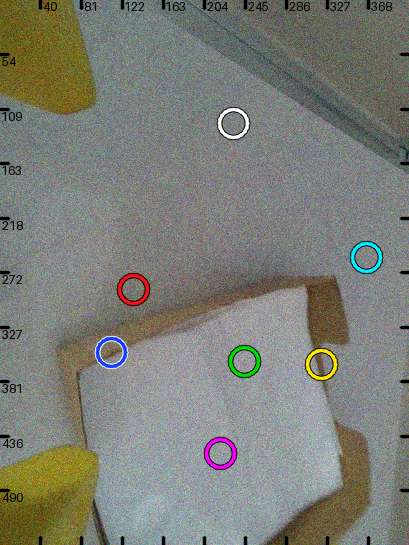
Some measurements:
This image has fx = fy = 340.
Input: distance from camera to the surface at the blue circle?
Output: 16.8cm
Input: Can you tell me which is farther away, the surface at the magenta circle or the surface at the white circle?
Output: The surface at the white circle
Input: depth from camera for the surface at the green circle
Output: 25.1cm
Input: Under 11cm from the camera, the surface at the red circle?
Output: No
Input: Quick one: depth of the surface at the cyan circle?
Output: 38.2cm
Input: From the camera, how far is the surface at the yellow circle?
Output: 30.4cm
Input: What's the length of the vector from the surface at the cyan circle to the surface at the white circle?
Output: 21.8cm
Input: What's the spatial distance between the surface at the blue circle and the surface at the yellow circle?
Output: 21.0cm
